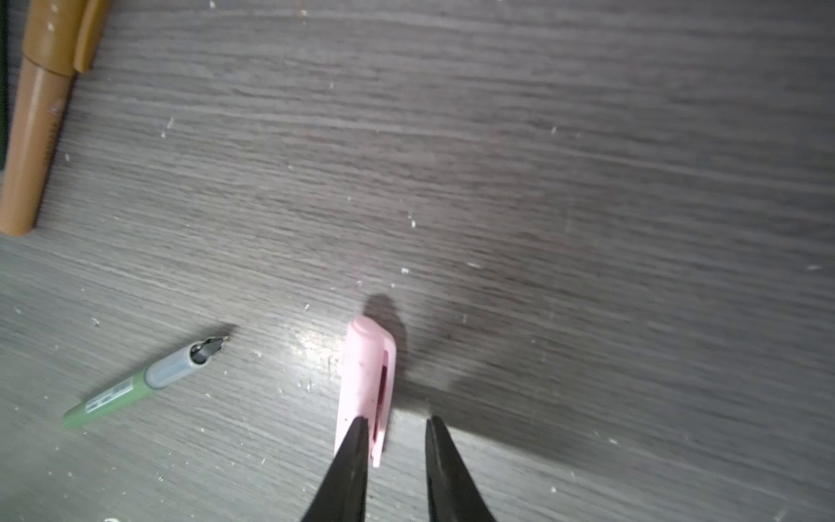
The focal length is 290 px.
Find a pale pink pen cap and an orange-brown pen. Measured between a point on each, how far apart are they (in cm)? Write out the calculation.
Pale pink pen cap: pixel (369, 350), depth ~ 9.7 cm
Orange-brown pen: pixel (65, 24), depth ~ 10.0 cm
Gap across the image ~ 14.7 cm
Depth gap = 10.0 - 9.7 = 0.3 cm
Straight-line distance = sqrt(gap across the image**2 + depth gap**2) = sqrt(14.7**2 + 0.3**2) = 14.7 cm
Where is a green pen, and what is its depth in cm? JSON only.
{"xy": [192, 356], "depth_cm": 11.5}
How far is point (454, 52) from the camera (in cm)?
7.8
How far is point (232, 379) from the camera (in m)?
0.12
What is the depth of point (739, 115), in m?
0.07
